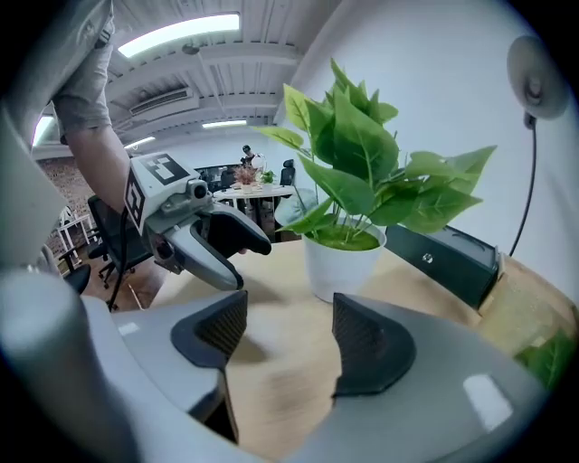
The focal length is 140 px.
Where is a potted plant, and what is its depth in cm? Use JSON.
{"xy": [244, 174], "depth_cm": 116.0}
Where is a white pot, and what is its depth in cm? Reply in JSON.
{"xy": [335, 270], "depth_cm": 13.9}
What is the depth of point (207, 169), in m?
3.628
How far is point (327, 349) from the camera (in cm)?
11.5
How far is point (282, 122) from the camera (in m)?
2.830
